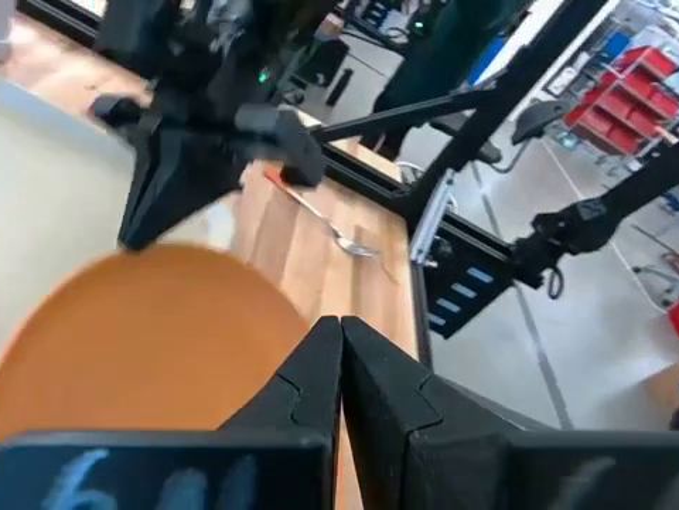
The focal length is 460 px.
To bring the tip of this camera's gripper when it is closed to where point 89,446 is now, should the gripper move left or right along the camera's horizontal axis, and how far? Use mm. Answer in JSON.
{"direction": "left", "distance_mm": 19}

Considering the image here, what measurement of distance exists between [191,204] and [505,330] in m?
2.57

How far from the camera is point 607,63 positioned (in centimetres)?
511.0

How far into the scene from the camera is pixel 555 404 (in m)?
2.36

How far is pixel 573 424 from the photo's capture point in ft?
7.65

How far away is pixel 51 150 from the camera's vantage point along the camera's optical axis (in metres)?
0.46

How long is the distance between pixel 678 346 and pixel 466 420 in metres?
4.64

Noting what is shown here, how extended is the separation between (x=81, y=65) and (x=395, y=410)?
0.70 m

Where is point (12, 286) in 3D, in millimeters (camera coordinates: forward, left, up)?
(338, 258, -25)

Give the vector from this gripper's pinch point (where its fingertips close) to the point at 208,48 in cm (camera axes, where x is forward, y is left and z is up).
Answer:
(15.5, 7.8, 14.2)

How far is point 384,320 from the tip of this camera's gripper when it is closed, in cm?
46.3

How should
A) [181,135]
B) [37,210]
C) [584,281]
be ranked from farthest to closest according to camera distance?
[584,281]
[37,210]
[181,135]

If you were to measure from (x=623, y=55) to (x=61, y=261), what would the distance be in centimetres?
603.0

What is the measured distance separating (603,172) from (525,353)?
3782mm

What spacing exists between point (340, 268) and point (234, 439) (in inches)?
21.97

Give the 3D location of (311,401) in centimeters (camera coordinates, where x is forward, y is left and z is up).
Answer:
(6.4, 0.4, -2.1)

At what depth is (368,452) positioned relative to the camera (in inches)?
3.15

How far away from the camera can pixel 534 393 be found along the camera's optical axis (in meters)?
2.34

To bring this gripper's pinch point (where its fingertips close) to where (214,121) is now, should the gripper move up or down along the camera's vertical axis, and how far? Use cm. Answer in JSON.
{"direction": "up", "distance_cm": 10.4}

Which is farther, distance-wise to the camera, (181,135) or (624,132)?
(624,132)

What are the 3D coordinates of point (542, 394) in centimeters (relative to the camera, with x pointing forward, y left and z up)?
(237.2, -101.2, -70.0)

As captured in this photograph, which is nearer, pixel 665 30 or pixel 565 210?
pixel 565 210

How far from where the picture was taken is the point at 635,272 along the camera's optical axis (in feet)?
14.55

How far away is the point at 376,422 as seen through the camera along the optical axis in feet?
0.24

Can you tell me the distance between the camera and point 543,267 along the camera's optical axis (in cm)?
83.9

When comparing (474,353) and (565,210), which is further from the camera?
(474,353)

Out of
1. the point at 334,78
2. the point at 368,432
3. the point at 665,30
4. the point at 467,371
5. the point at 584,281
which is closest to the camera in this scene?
the point at 368,432
